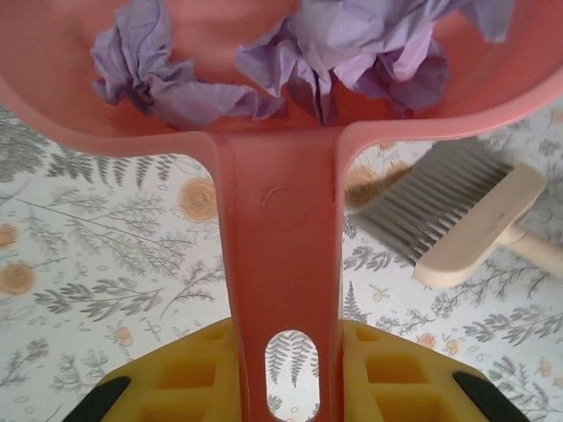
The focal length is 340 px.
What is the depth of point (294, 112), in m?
0.100
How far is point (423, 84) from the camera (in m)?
0.093
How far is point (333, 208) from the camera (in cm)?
6.7
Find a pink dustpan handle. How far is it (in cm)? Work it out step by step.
Location: (278, 182)
Endpoints: (228, 284), (340, 275)
Apparent size = √((340 - 228)² + (284 - 275)²) = 112 px
Physical size ≈ 2.4 cm
Depth = focal length · physical size / apparent size = 340 · 2.4 / 112 = 7.3 cm
